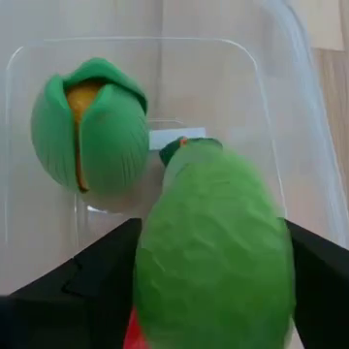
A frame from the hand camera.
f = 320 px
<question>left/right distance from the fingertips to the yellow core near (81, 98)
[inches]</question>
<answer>1.6 left</answer>
